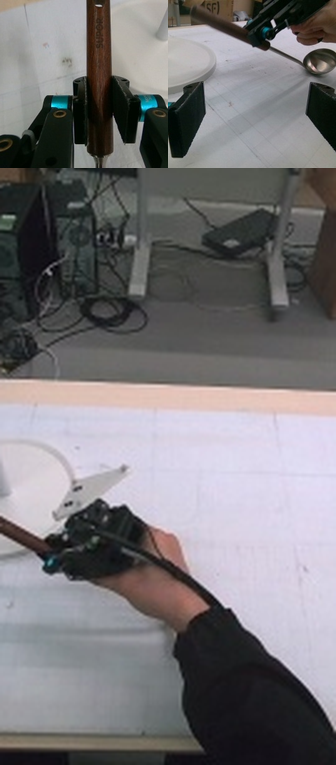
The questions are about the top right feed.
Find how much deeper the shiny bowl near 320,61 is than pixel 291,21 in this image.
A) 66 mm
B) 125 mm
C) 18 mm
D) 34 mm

B)

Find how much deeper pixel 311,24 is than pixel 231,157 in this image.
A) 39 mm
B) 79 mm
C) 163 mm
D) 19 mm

B)

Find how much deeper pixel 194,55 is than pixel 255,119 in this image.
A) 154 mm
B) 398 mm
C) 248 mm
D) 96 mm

D)

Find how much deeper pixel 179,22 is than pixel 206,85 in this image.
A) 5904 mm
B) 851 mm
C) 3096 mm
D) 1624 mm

D)

